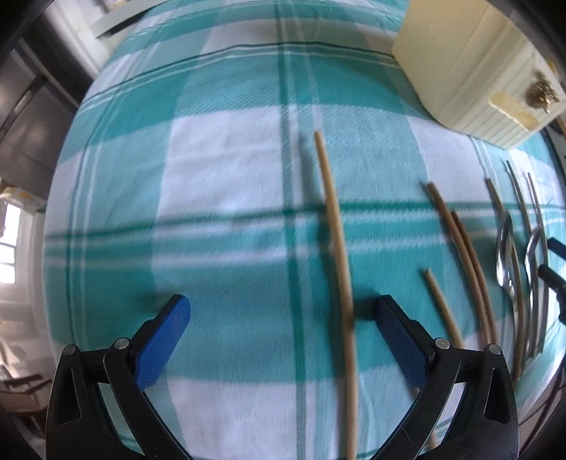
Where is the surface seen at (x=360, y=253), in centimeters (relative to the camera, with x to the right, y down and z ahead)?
(4.4, 1.1, 11.5)

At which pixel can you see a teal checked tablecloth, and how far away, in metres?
(226,159), 0.126 metres

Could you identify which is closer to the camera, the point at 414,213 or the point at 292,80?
the point at 414,213

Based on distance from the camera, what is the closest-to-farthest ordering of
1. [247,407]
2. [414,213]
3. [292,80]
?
[247,407] < [414,213] < [292,80]

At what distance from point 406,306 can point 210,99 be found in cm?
19.4

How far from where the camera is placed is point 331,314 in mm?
108

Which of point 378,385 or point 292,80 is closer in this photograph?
point 378,385

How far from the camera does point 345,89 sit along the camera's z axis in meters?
0.138

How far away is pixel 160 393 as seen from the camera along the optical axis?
0.097m

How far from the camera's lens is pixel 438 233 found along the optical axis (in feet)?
0.381

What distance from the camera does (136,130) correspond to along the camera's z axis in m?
0.134

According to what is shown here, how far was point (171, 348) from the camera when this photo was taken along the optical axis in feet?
0.274

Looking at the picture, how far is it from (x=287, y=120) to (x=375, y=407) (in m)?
0.195

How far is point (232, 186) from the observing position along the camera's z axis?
0.401ft

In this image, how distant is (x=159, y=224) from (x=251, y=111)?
9.6 centimetres

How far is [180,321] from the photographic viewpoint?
0.324 ft

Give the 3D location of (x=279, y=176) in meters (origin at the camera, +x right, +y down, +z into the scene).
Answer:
(-0.001, -0.033, 0.123)

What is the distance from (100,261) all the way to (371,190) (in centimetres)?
18.7
